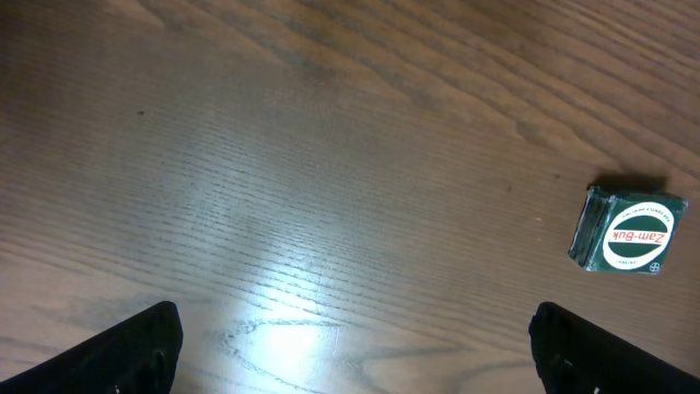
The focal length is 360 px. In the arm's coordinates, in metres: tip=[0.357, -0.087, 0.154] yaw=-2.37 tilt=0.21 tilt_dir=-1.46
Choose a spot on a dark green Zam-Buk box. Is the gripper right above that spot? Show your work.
Dark green Zam-Buk box: pixel (628, 222)
Where the gripper would land: (321, 179)
Gap right in the picture: about 0.222 m
Gap up in the picture: about -0.031 m
Picture right, in the arm's axes = (cos(yaw), sin(yaw)) = (cos(-2.37), sin(-2.37)) = (-0.717, -0.697)
Picture up, in the arm's axes = (-sin(yaw), cos(yaw)) = (0.697, -0.717)
Move = gap right * picture right + gap up * picture up = 0.222 * (-0.717, -0.697) + (-0.031) * (0.697, -0.717) = (-0.181, -0.133) m
Target = tip + move = (0.357, -0.087) + (-0.181, -0.133) = (0.176, -0.220) m
Distance to move = sqrt((-0.181)^2 + (-0.133)^2) = 0.225 m
Lined up (within 0.02 m)? 0.225 >= 0.02, so no
